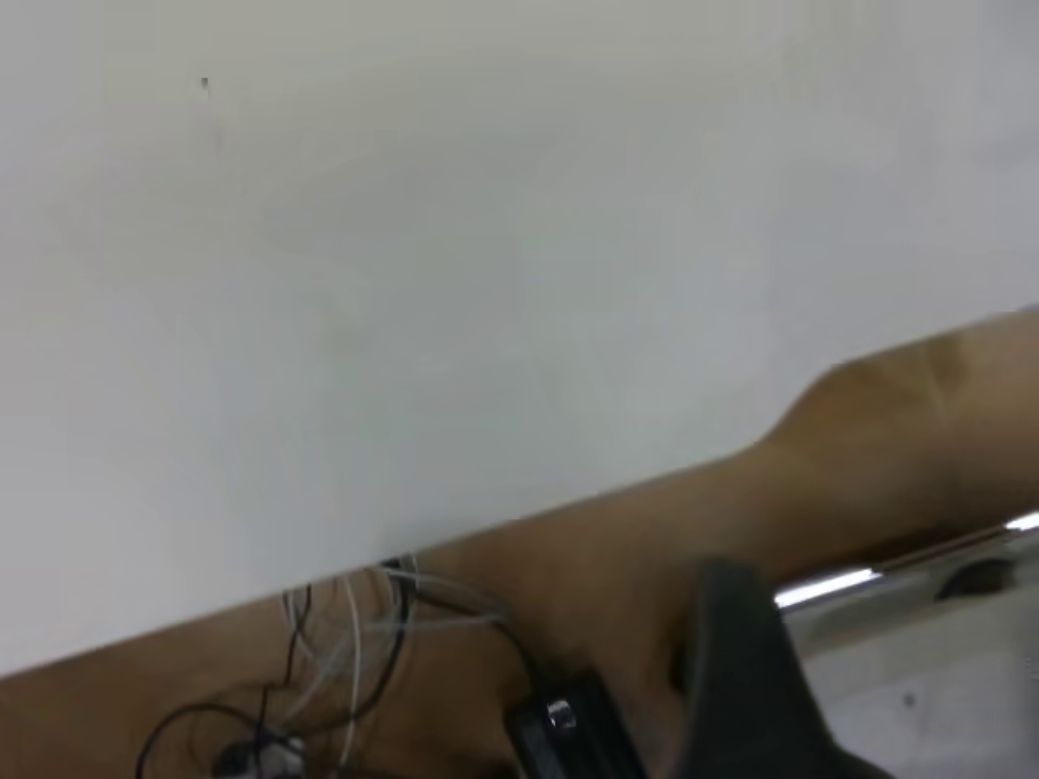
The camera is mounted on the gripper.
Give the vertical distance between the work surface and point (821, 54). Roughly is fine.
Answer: 0 cm.
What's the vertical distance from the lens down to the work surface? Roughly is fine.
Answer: 44 cm.
